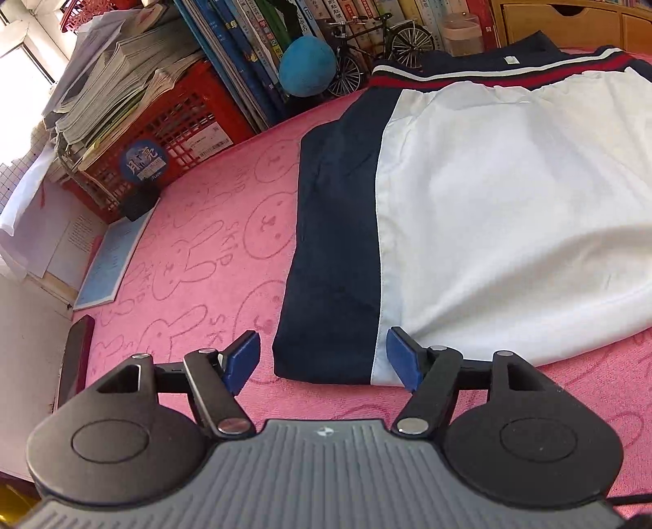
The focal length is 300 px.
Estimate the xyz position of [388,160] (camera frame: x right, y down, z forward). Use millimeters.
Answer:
(41, -69, 191)

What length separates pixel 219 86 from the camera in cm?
31.8

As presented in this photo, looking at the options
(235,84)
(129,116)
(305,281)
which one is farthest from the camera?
(235,84)

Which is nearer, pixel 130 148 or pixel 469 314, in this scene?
pixel 469 314

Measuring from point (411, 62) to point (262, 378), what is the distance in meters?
0.398

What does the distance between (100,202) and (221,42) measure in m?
0.365

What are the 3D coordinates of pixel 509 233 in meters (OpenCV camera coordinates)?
(0.093, -0.016, 0.132)

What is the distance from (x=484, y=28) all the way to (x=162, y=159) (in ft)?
1.615

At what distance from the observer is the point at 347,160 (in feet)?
0.689

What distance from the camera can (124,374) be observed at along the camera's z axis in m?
0.076

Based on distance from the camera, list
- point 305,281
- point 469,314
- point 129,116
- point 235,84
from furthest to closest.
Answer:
point 235,84 > point 129,116 > point 305,281 > point 469,314

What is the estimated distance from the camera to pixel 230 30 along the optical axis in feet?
0.880

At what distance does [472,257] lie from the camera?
139mm

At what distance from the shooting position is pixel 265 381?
0.181 metres

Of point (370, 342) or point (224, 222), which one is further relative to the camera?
point (224, 222)

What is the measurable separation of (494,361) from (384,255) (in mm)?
90

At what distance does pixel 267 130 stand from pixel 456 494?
1.341ft

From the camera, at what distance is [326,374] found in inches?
5.98

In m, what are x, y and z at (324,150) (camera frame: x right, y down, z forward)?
(-0.001, -0.094, 0.236)

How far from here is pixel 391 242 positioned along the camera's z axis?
166 millimetres

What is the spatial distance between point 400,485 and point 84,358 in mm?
412

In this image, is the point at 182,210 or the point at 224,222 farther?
the point at 182,210

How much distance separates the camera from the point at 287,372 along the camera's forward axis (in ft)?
0.534
